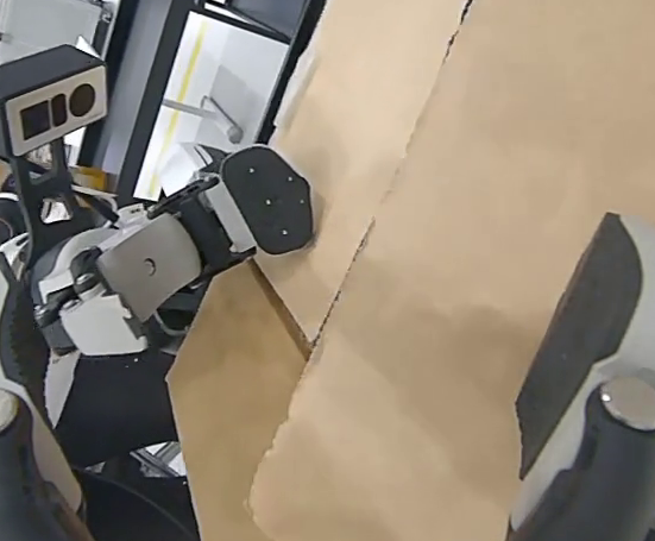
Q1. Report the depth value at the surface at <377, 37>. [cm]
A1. That's 26.8 cm.

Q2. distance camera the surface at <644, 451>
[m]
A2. It's about 0.072 m away.

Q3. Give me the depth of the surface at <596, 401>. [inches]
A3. The surface at <596, 401> sits about 3.0 in away.

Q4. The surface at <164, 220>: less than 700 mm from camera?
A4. Yes

